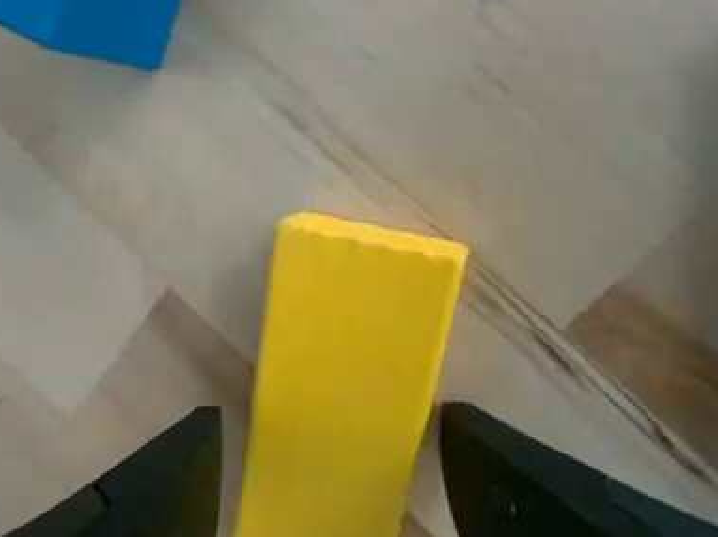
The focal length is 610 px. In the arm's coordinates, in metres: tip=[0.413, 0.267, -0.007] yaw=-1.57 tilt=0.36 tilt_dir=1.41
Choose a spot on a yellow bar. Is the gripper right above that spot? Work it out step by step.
Yellow bar: pixel (352, 417)
Going straight down, the gripper lands at: (341, 428)
Error right in the image ≈ 0.004 m
Error up in the image ≈ 0.008 m
Image right, in the arm's axes = (cos(yaw), sin(yaw)) = (cos(-1.57), sin(-1.57)) = (0.001, -1.000)
Image up, in the arm's axes = (-sin(yaw), cos(yaw)) = (1.000, 0.001)
Move = error right × image right + error up × image up = 0.004 × (0.001, -1.000) + 0.008 × (1.000, 0.001) = (0.008, -0.004) m
New position = tip + move = (0.413, 0.267) + (0.008, -0.004) = (0.421, 0.263) m
Distance to move = √(0.008² + (-0.004)²) = 0.009 m
Lined up (within 0.02 m)? 0.009 < 0.02, so yes
